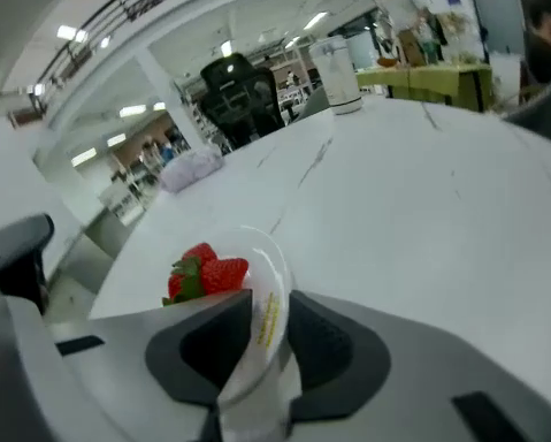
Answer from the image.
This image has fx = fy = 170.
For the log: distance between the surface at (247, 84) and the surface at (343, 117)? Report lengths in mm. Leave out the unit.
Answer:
826
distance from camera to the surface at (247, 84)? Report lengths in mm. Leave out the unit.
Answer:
867
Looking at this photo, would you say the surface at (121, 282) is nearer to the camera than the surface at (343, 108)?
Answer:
Yes.
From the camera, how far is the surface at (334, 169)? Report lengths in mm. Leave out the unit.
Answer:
221
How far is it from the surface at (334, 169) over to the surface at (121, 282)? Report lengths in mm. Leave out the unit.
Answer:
359
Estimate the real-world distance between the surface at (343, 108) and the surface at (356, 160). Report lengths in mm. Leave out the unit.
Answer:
280
